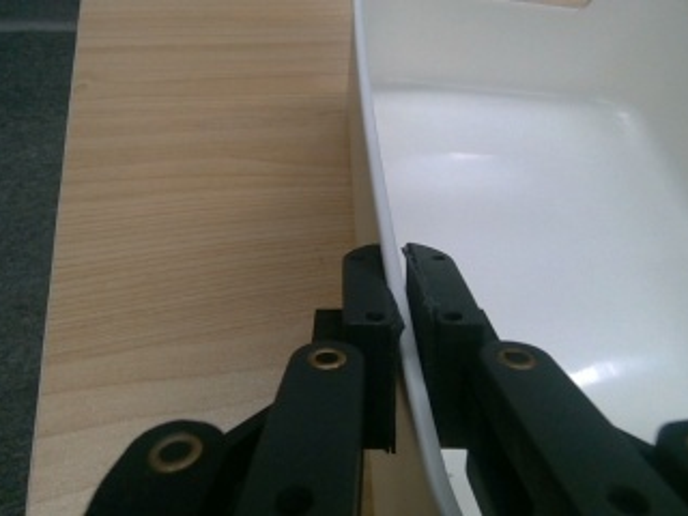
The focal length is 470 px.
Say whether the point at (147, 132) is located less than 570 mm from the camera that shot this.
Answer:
yes
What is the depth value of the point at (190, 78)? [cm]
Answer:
The point at (190, 78) sits about 26.3 cm away.
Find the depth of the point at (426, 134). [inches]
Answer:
9.6 in from the camera.
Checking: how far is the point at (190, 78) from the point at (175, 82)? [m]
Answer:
About 0.009 m, straight-line.
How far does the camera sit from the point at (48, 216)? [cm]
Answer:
Depth: 92.4 cm.
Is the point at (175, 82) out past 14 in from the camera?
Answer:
no
